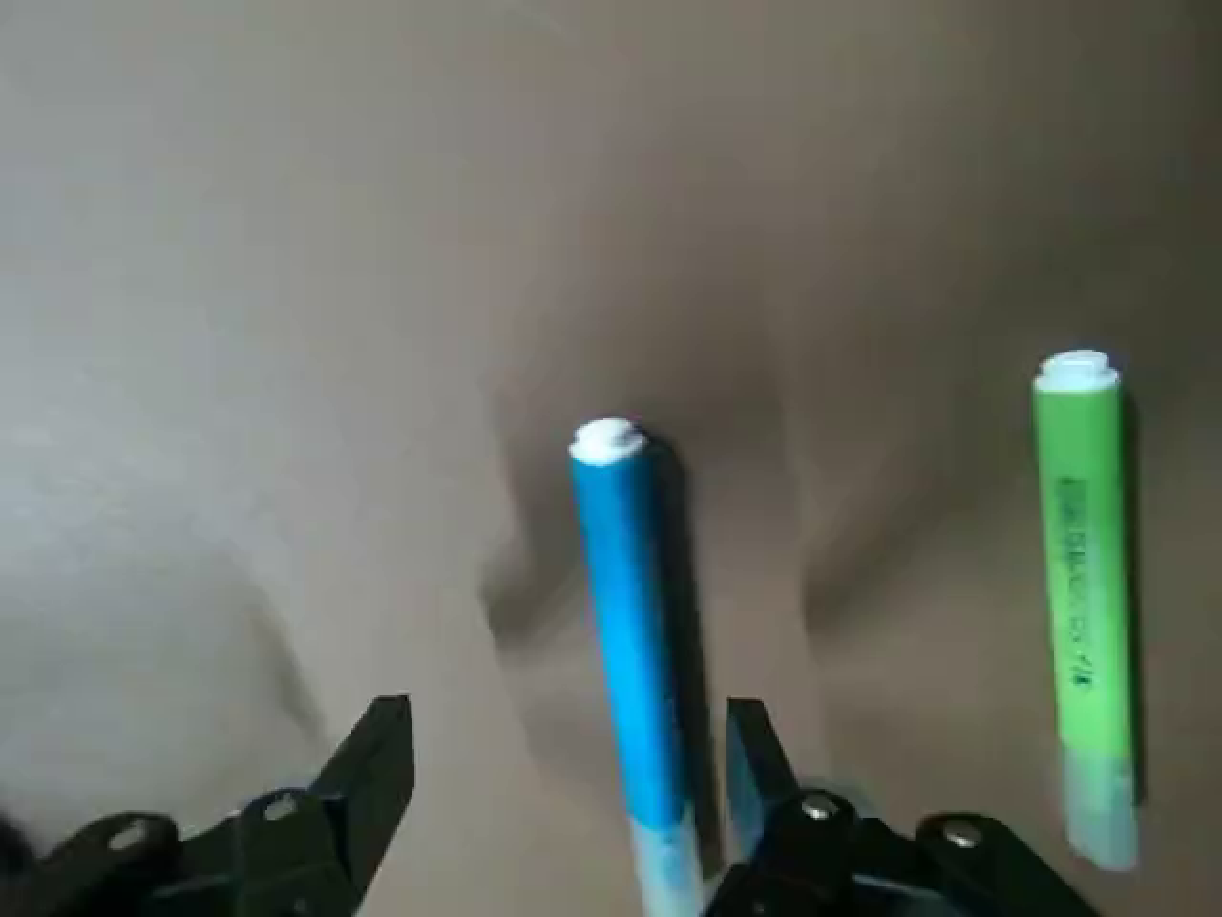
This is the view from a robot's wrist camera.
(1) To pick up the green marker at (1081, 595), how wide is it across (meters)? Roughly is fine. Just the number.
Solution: 0.02
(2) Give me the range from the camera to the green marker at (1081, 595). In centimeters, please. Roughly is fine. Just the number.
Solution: 16
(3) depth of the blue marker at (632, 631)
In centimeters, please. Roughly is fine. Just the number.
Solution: 16
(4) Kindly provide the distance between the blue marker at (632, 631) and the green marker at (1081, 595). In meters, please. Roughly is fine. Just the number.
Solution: 0.10
